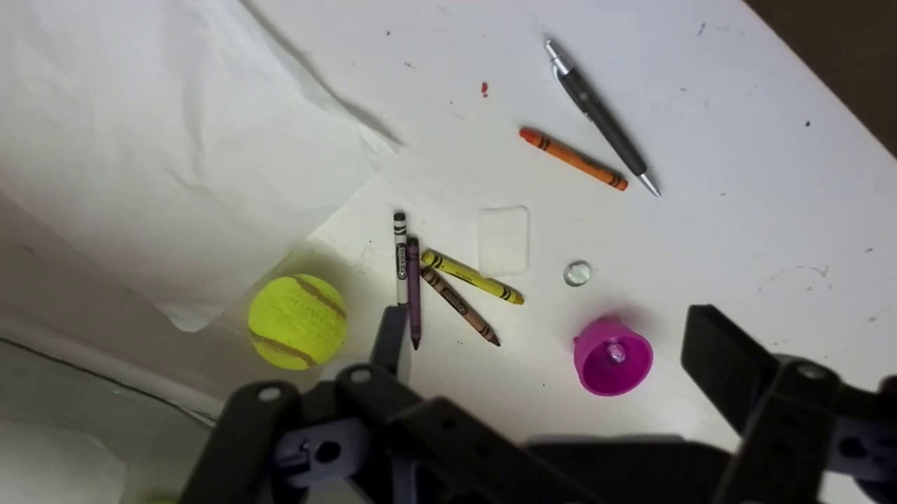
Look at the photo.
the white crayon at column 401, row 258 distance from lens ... 358 millimetres.
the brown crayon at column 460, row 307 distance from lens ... 378 millimetres.
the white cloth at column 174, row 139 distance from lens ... 315 millimetres.
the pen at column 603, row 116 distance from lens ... 333 millimetres.
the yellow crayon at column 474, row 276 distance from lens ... 372 millimetres.
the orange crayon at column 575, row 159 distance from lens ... 345 millimetres.
